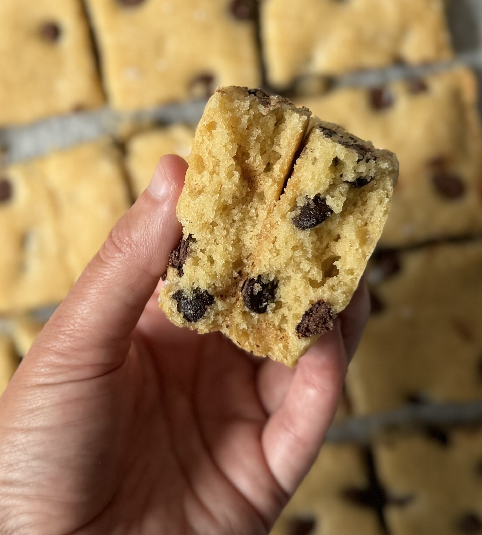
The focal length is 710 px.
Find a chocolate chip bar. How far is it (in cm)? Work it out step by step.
Pixel: (274, 225)
Edge pixels: (244, 347), (302, 109)
Size in pixels = √((302 − 244)² + (347 − 109)²) = 245 px
Real size ≈ 6.2 cm
Depth = focal length × real size / size in pixels = 710 × 6.2 / 245 = 18.0 cm
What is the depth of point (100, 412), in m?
0.202
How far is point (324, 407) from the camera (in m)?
0.228
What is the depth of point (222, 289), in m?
0.186
